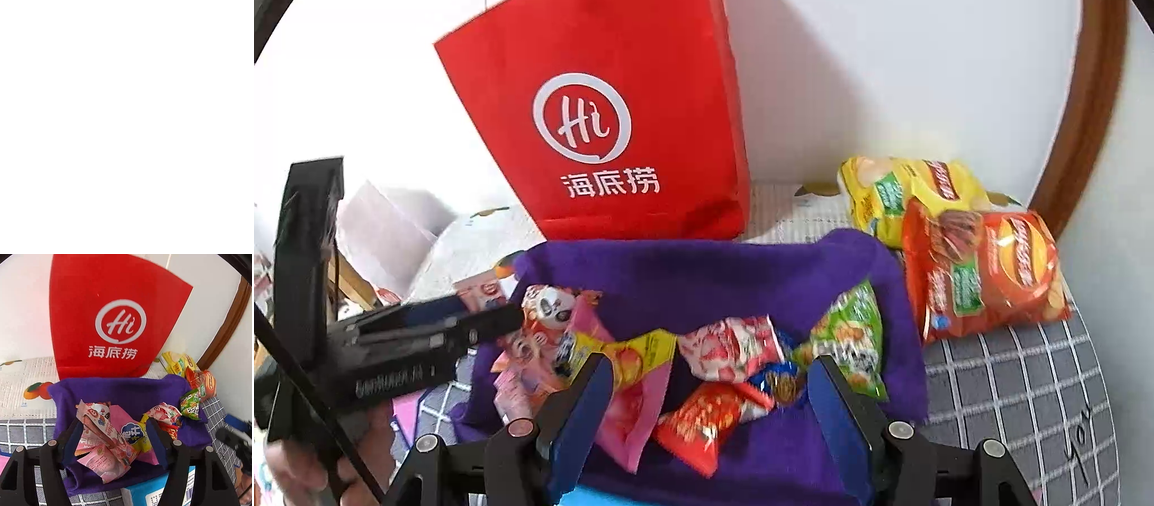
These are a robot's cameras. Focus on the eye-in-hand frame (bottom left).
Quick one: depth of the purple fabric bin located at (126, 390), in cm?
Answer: Approximately 26.7 cm
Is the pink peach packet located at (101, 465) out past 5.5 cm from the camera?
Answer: Yes
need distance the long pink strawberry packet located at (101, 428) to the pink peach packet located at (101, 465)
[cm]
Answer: Approximately 5.8 cm
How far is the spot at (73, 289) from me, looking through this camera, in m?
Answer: Approximately 0.111 m
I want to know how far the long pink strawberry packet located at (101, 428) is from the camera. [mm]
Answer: Approximately 154 mm
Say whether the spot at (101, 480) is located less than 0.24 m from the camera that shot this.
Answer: Yes
